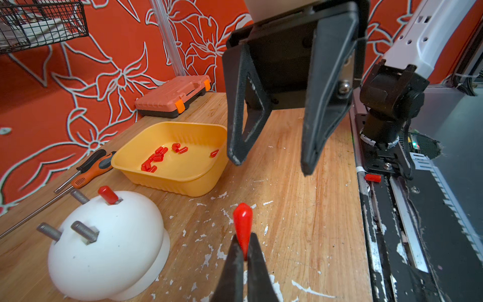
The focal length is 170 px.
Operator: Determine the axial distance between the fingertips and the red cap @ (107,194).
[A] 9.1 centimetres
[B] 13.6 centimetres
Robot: [A] 9.1 centimetres
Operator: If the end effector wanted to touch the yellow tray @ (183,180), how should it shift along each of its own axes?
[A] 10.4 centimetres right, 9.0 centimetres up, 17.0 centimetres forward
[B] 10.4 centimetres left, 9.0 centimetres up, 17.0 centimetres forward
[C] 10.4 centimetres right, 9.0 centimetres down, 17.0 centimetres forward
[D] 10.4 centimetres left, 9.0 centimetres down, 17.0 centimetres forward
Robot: [D] 10.4 centimetres left, 9.0 centimetres down, 17.0 centimetres forward
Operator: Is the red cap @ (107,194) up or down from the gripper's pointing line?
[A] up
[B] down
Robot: [B] down
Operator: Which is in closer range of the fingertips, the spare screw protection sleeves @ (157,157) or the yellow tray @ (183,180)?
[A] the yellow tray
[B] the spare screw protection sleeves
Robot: [A] the yellow tray
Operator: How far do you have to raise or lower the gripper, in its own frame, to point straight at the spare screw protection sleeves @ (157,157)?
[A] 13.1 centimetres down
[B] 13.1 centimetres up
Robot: [A] 13.1 centimetres down
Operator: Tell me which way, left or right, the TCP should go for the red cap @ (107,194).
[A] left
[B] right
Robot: [A] left
